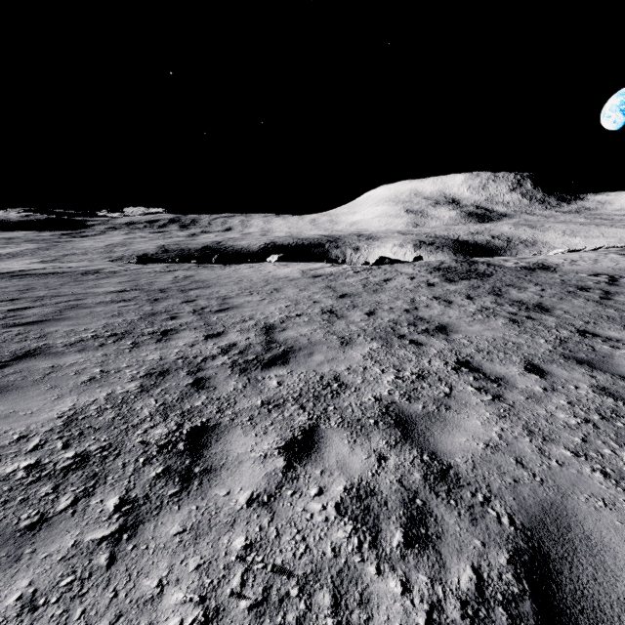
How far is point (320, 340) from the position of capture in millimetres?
6305

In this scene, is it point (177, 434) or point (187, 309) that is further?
point (187, 309)

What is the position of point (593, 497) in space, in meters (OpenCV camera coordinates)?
(2.20, 1.45, 2.44)

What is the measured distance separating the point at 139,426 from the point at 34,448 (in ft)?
2.76

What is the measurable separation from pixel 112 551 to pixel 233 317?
20.5 feet

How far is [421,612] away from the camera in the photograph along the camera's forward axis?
1.65 m

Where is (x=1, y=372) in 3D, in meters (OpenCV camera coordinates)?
(-4.35, 0.84, 4.37)

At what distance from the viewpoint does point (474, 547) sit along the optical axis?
6.61 ft

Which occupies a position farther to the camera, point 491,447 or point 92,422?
point 92,422

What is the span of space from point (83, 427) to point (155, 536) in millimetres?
1797

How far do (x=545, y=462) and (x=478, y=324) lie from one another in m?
5.30

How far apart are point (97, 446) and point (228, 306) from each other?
260 inches

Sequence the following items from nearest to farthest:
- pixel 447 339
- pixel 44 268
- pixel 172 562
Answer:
1. pixel 172 562
2. pixel 447 339
3. pixel 44 268

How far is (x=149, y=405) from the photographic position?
3699 mm

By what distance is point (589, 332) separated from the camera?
6.97 meters

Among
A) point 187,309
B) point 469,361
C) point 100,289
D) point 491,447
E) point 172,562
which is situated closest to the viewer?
point 172,562

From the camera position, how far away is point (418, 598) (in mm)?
1718

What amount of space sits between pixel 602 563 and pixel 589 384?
11.2 feet

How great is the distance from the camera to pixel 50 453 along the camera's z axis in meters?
2.82

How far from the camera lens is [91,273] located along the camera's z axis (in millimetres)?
16438

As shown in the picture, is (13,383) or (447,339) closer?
(13,383)

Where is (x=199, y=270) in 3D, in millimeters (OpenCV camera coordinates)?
(-6503, -2449, 18016)

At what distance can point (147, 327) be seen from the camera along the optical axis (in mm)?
6895
